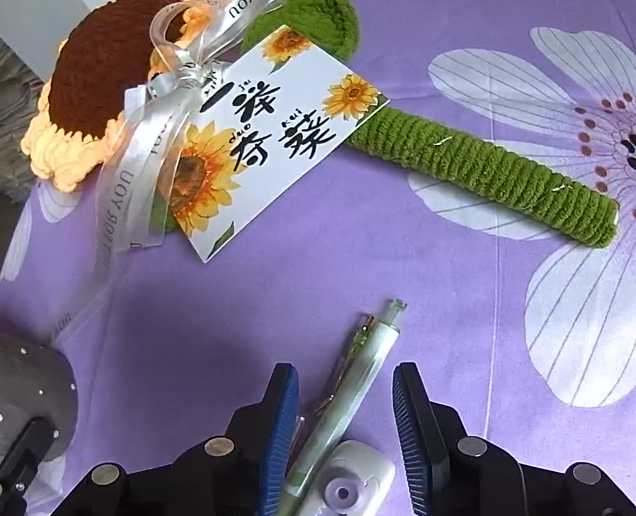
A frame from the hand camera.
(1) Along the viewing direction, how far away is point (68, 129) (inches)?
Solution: 8.9 in
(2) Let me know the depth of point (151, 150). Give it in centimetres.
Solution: 16.2 cm
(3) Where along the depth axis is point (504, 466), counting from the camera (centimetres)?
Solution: 6.6 cm
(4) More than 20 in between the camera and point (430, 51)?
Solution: no
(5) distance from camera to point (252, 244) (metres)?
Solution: 0.185 m
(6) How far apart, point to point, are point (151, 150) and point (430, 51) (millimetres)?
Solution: 167 mm
